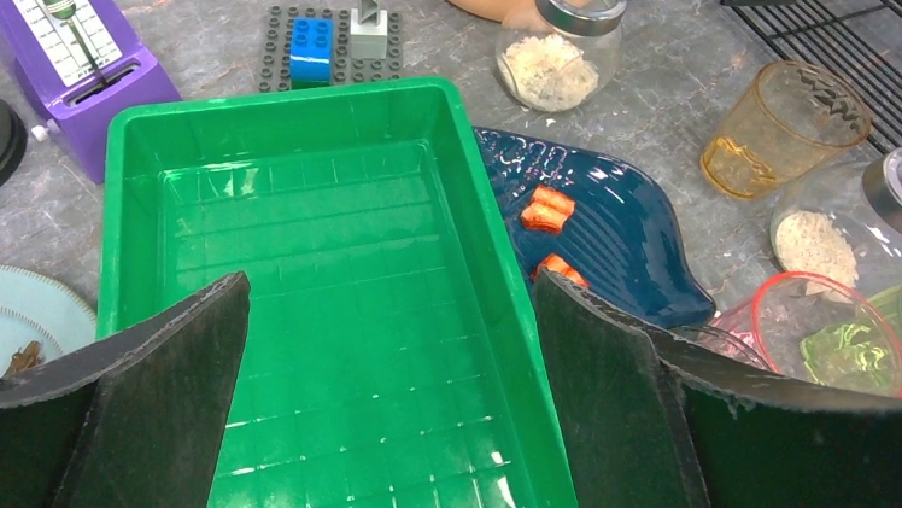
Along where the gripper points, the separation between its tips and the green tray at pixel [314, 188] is 19.8 centimetres.
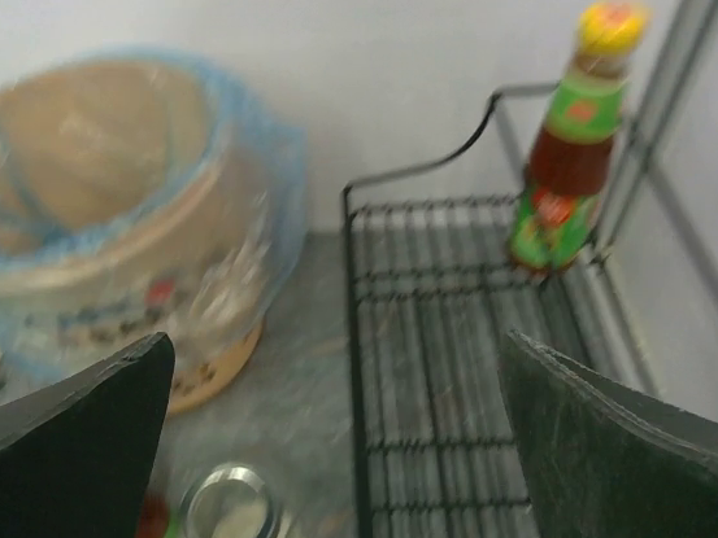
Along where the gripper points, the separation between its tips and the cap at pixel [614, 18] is 20.3 centimetres.
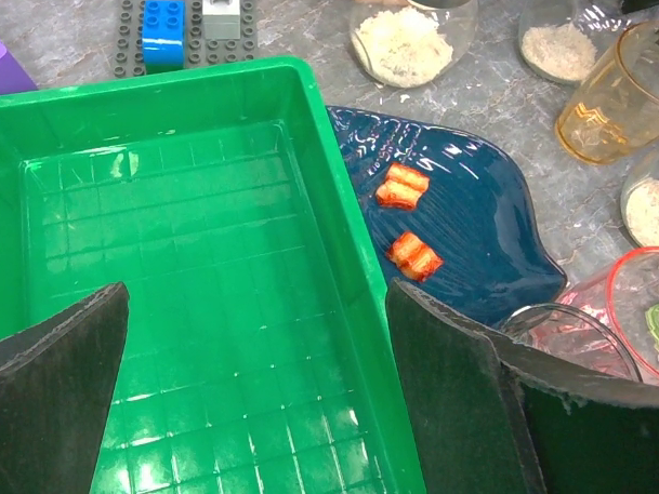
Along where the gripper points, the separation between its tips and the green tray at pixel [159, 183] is 18.6 centimetres.
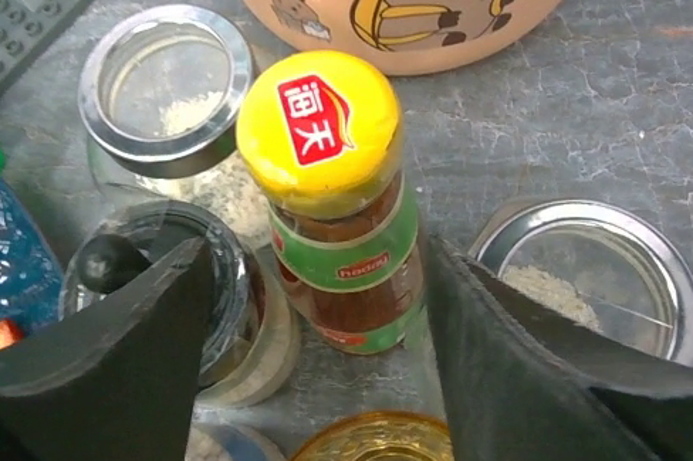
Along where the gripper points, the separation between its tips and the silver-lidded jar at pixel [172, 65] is 9.9 centimetres.
